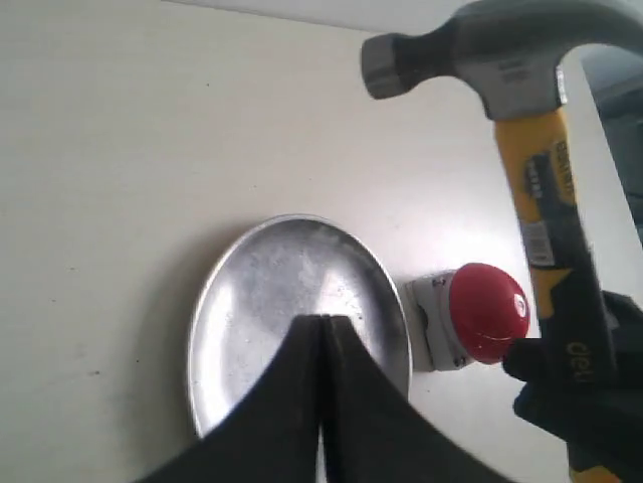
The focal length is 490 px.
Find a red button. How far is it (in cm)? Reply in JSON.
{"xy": [487, 301], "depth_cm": 42.9}
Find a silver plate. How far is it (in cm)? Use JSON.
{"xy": [295, 266], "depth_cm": 36.8}
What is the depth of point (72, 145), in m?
0.289
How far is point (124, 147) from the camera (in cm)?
30.9
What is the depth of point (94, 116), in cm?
30.2
